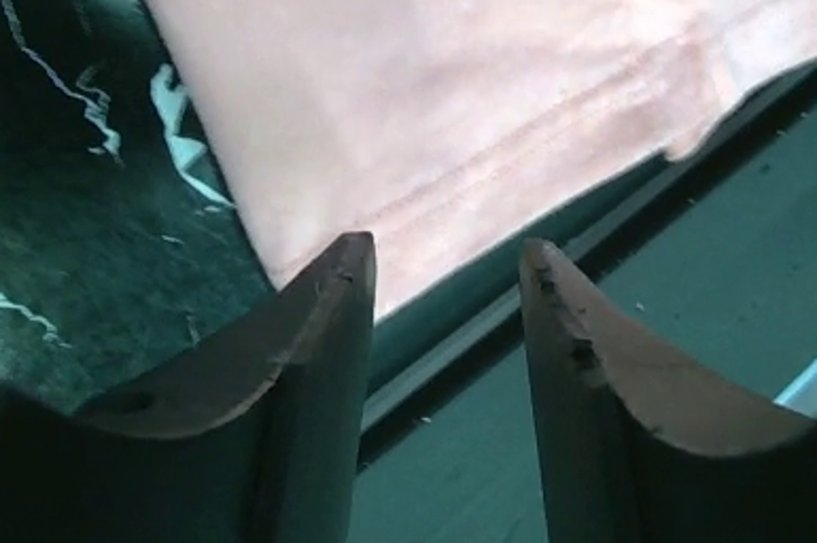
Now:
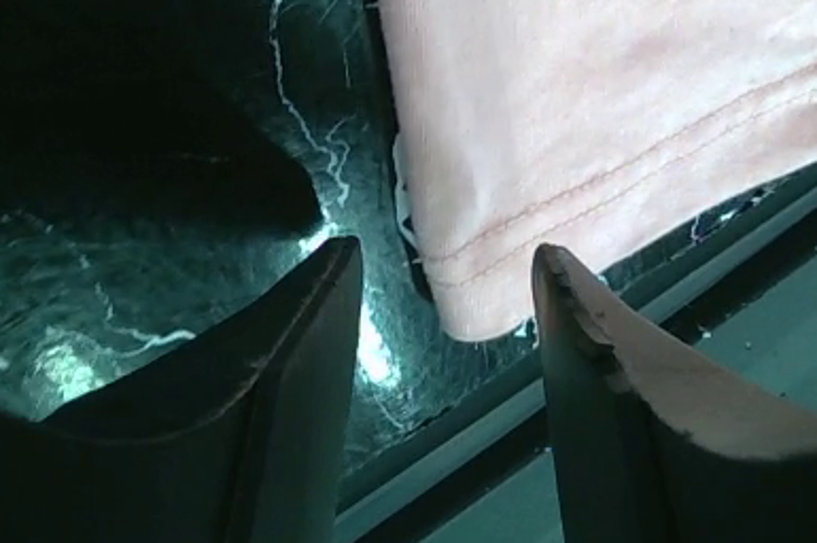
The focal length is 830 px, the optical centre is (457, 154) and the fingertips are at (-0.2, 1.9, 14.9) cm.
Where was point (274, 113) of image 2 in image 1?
[16, 61]
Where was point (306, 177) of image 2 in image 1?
[68, 124]
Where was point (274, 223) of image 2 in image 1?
[44, 170]
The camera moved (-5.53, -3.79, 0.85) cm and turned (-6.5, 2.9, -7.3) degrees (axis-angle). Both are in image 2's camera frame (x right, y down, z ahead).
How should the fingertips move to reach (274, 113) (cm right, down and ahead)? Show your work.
In image 1: (16, 61)
Lens distortion: small
Without the rotation = (16, 61) rotated by (6.5, -2.9, 7.3) degrees = (-28, -102)
Shift in x = -28 − 274 = -302 px
Pixels from centre = -28 − 457 = -485 px
Depth = (focal length × move right − pixels from centre × move ahead) / shift = (830 × (-5.53) − (-485) × 0.85) / (-302) = (-4589.9 − (-412.25)) / (-302) = -4177.65 / (-302) = 13.8 cm
Right of the camera = (x − centre x) × depth / focal length = (274 − 457) × 13.8 / 830 = -3.0 cm
Down from the camera = (y − centre y) × depth / focal length = (113 − 154) × 13.8 / 830 = -0.7 cm
Offset = (right, down, depth) − fingertips = (-3.0, -0.7, 13.8) − (-0.2, 1.9, 14.9) = (-2.8, -2.6, -1.1) cm
Between the fingers? no
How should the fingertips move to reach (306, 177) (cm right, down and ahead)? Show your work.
In image 1: (68, 124)
Lens distortion: small
Without the rotation = (68, 124) rotated by (6.5, -2.9, 7.3) degrees = (23, -27)
Shift in x = 23 − 306 = -283 px
Pixels from centre = 23 − 457 = -434 px
Depth = (focal length × move right − pixels from centre × move ahead) / shift = (830 × (-5.53) − (-434) × 0.85) / (-283) = (-4589.9 − (-368.9)) / (-283) = -4221 / (-283) = 14.9 cm
Right of the camera = (x − centre x) × depth / focal length = (306 − 457) × 14.9 / 830 = -2.7 cm
Down from the camera = (y − centre y) × depth / focal length = (177 − 154) × 14.9 / 830 = 0.4 cm
Offset = (right, down, depth) − fingertips = (-2.7, 0.4, 14.9) − (-0.2, 1.9, 14.9) = (-2.5, -1.5, 0.0) cm
Between the fingers? maybe
